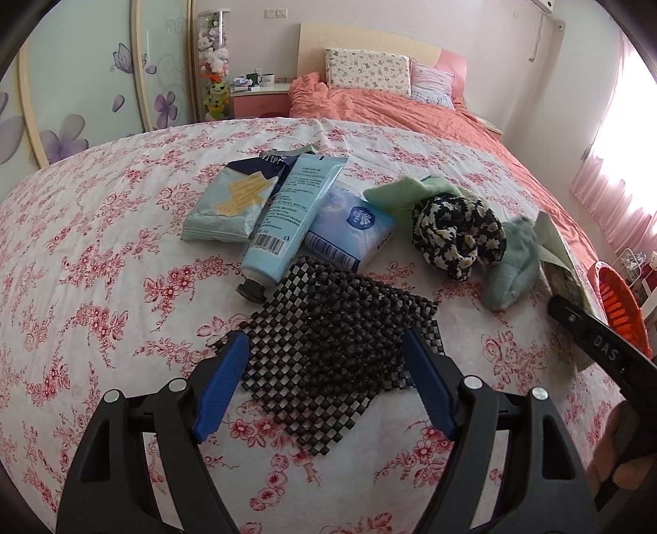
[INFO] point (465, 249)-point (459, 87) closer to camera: point (465, 249)
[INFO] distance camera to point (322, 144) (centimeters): 26.9
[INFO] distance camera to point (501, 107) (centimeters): 188.4
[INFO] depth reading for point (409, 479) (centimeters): 8.5
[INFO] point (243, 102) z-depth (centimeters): 146.5
